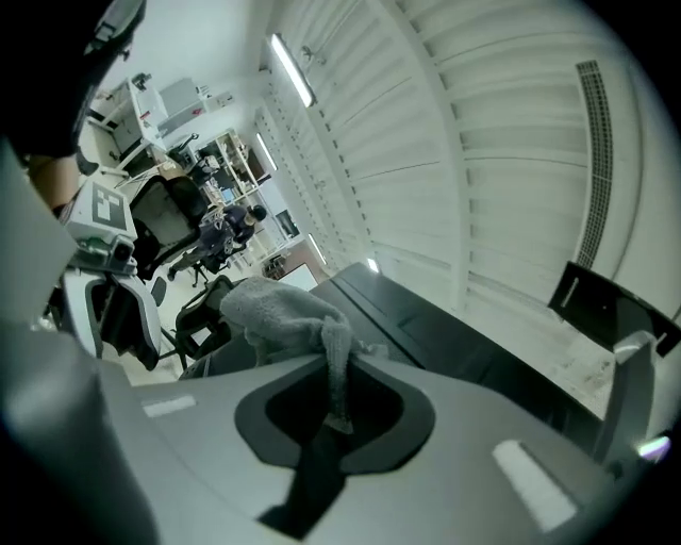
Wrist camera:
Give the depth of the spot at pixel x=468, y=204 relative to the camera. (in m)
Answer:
Close to 1.07 meters.
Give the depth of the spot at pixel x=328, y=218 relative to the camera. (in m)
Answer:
Close to 4.03 meters.
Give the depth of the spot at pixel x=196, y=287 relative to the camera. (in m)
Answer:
Close to 2.02 meters.
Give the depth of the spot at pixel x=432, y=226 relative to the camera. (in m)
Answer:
Close to 1.55 meters.
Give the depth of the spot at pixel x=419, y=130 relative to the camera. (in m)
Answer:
Close to 1.02 meters.
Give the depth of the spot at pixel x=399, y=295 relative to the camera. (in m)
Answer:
Close to 0.36 meters.
